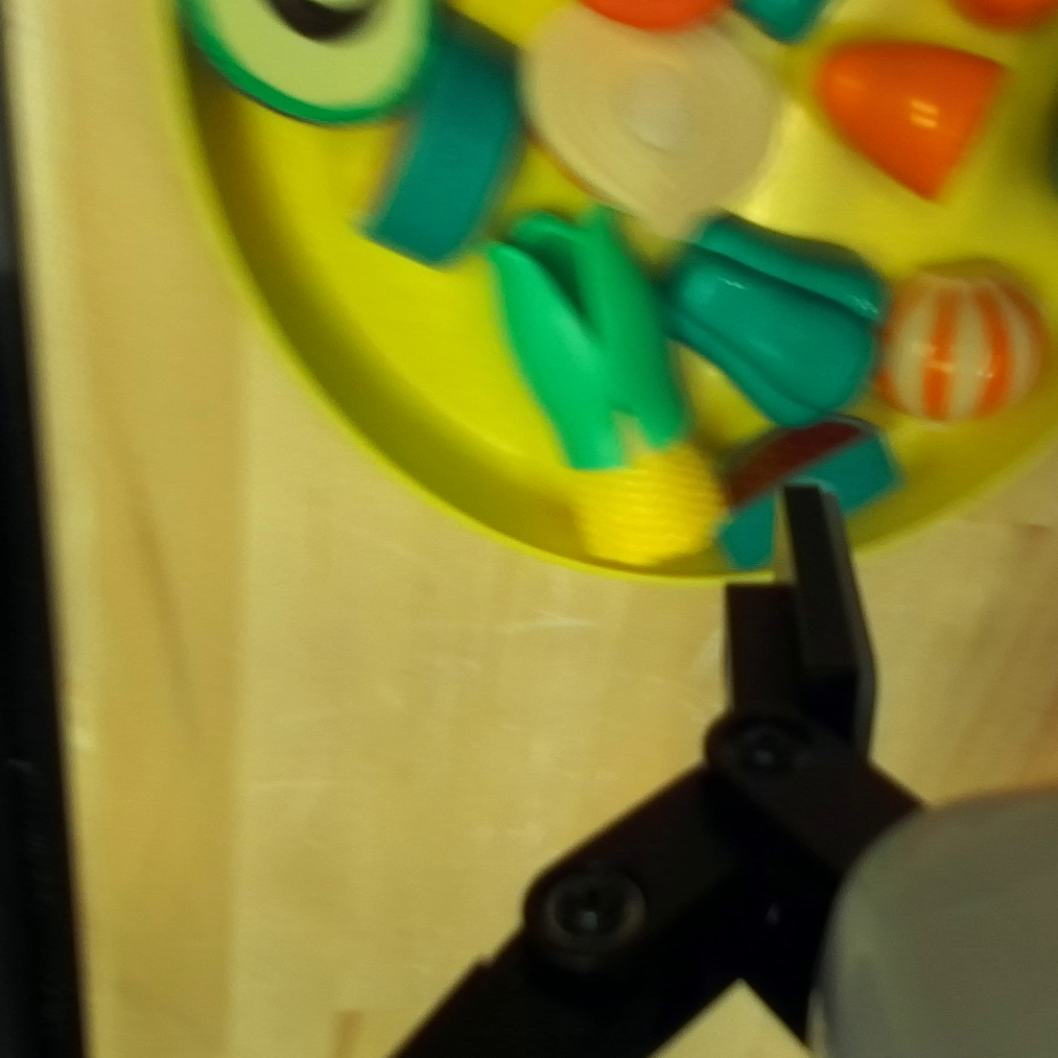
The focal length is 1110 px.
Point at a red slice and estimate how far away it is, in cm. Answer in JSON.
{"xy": [904, 92], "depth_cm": 24.7}
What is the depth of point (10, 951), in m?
0.341
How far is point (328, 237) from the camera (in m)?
0.250
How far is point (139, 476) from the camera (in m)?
0.272
